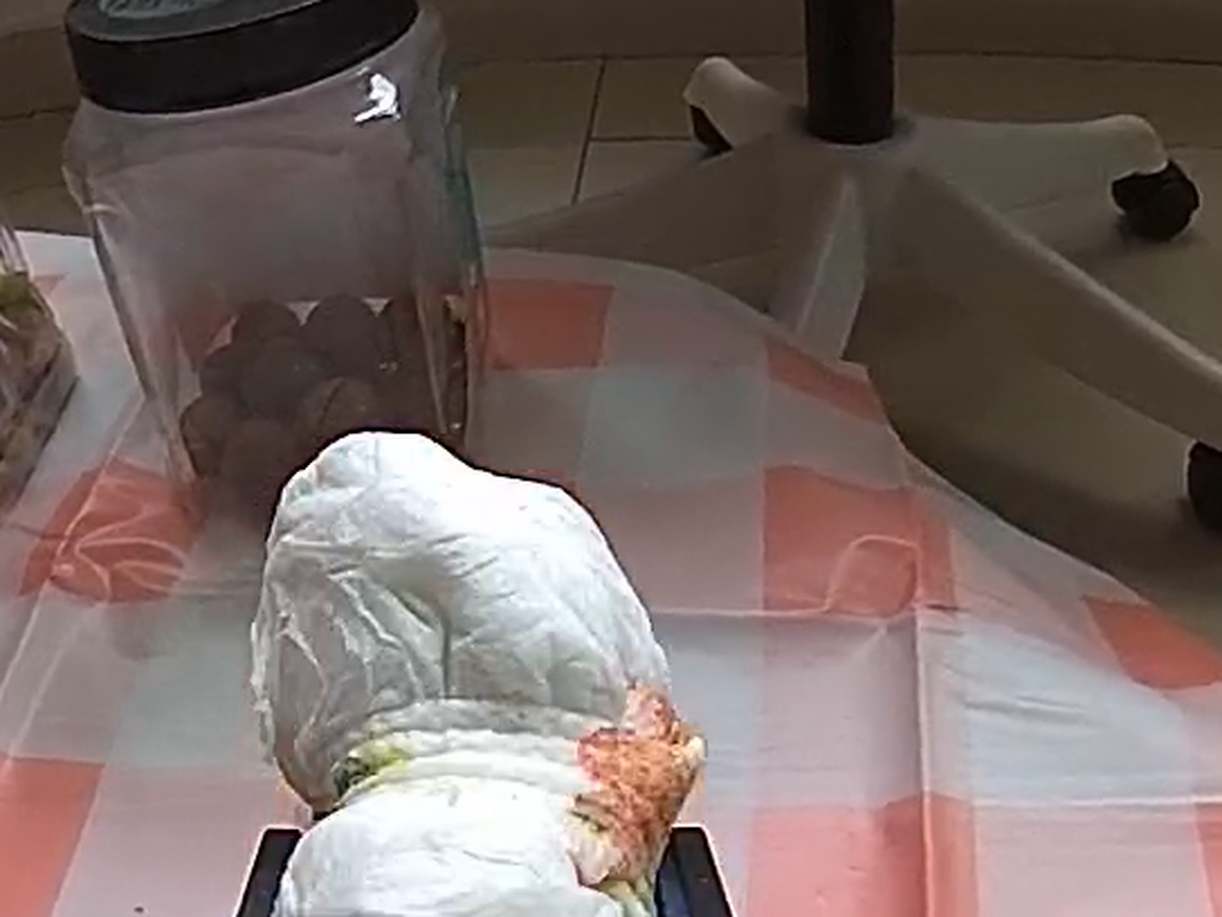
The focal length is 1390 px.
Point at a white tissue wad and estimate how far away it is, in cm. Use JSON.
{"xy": [461, 675], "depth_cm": 11.5}
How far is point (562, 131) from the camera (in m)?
1.136
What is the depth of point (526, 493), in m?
0.127
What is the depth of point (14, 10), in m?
1.263
